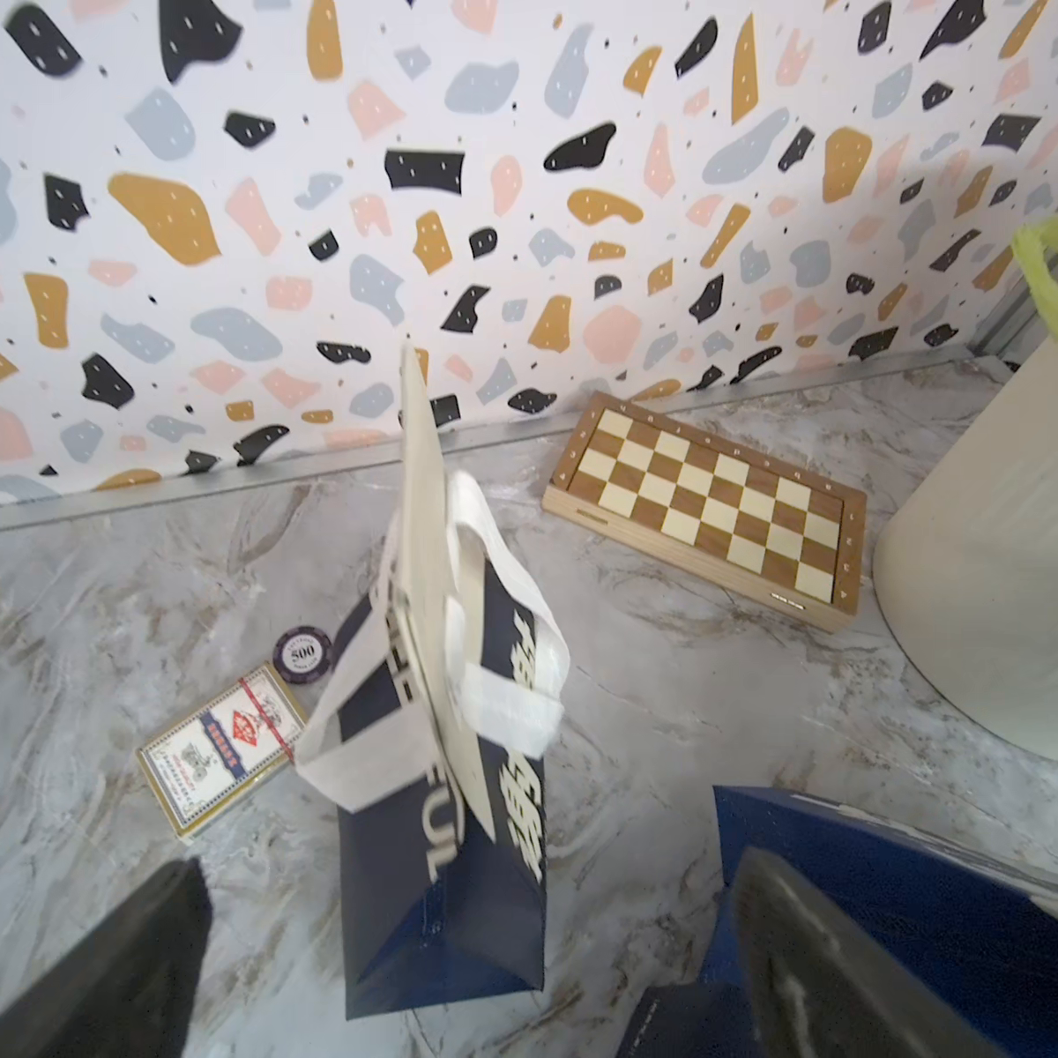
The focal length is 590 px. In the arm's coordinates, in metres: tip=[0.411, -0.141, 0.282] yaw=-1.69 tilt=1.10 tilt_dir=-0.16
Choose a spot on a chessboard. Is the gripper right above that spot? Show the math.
Chessboard: at (726, 512)
Going straight down, the gripper lands at: (428, 977)
Offset right in the image ≈ 0.215 m
Offset up in the image ≈ 0.275 m
Image right, in the arm's axes = (cos(yaw), sin(yaw)) = (cos(-1.69), sin(-1.69)) = (-0.119, -0.993)
Image up, in the arm's axes = (-sin(yaw), cos(yaw)) = (0.993, -0.119)
Move = offset right * image right + offset up * image up = 0.215 * (-0.119, -0.993) + 0.275 * (0.993, -0.119) = (0.247, -0.246) m
New position = tip + move = (0.411, -0.141) + (0.247, -0.246) = (0.658, -0.387) m
Length of the move = sqrt(0.247^2 + (-0.246)^2) = 0.349 m
Lined up (within 0.02 m)? 0.349 >= 0.02, so no
